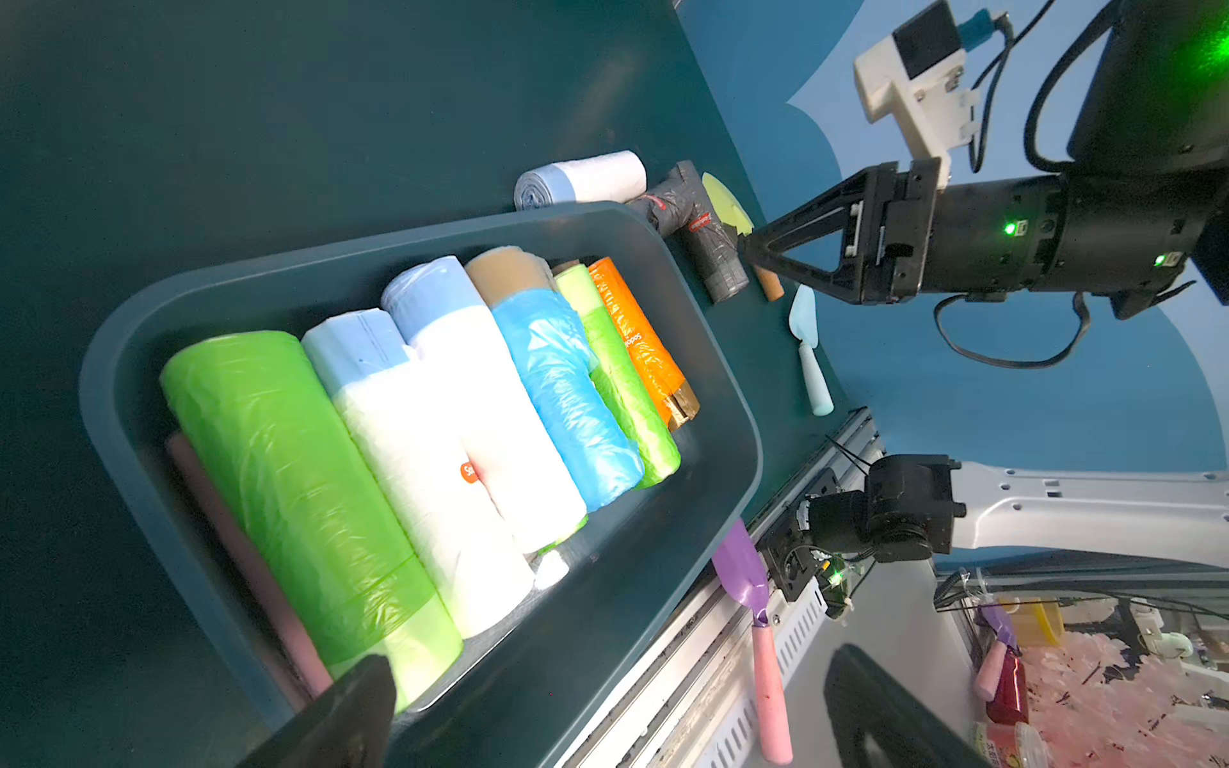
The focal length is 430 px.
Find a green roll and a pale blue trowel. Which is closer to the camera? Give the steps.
Green roll: at (262, 425), depth ≈ 15.4 cm
Pale blue trowel: at (804, 329), depth ≈ 62.6 cm
Compare the depths: 15.4 < 62.6
Closer: green roll
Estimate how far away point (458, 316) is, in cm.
21.2
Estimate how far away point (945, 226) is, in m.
0.237
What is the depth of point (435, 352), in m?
0.207
